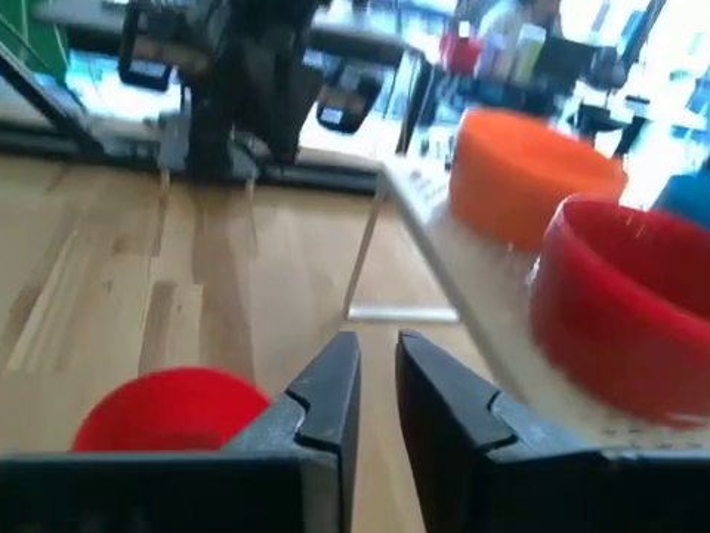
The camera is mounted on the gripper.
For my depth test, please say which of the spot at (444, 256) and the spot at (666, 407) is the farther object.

the spot at (444, 256)

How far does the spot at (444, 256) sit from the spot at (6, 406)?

0.299 metres

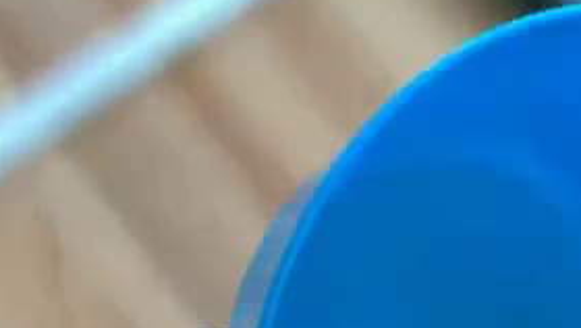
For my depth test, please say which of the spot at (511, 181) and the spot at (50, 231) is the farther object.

the spot at (50, 231)

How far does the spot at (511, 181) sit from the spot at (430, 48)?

0.152 metres

